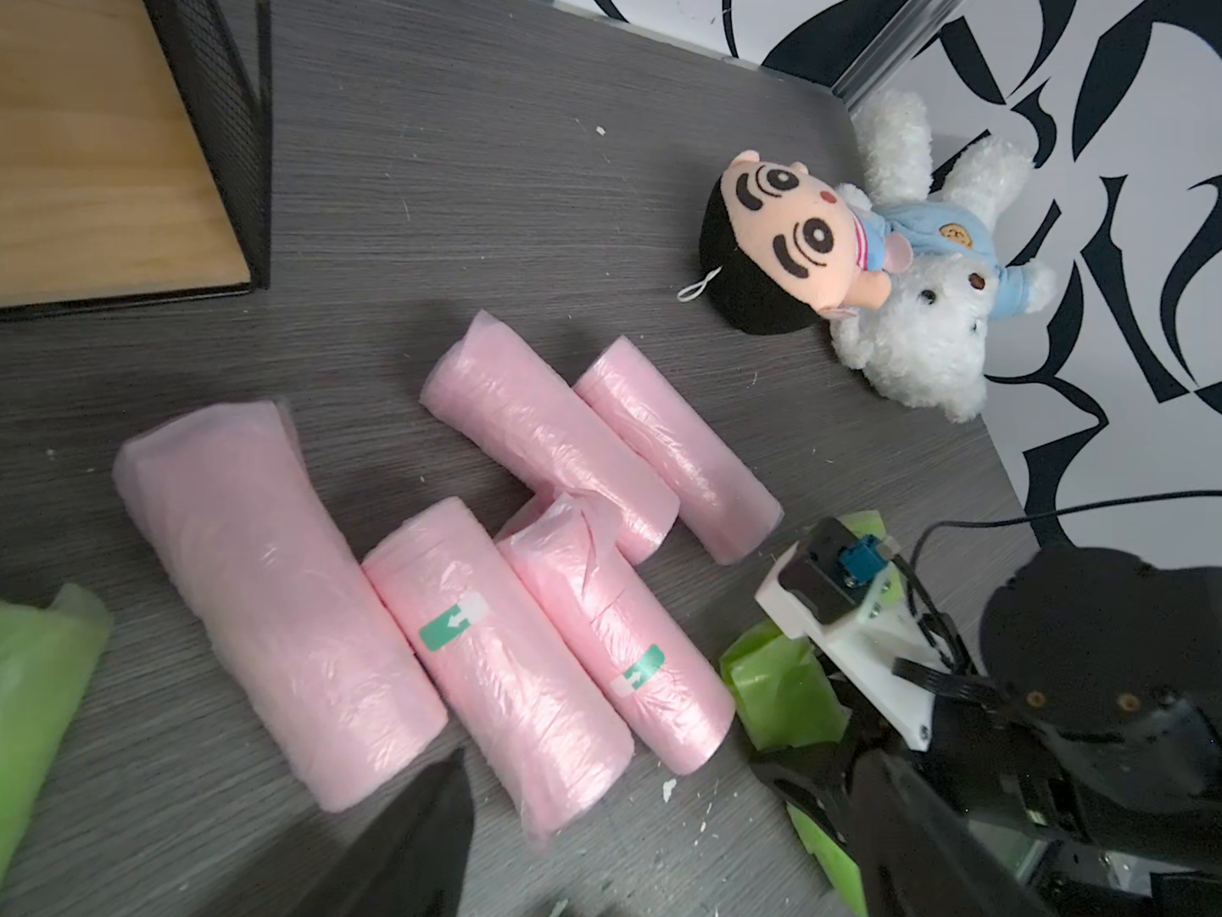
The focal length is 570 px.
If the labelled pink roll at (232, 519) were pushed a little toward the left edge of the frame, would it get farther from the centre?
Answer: Yes.
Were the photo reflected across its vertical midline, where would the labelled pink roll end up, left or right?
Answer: Right.
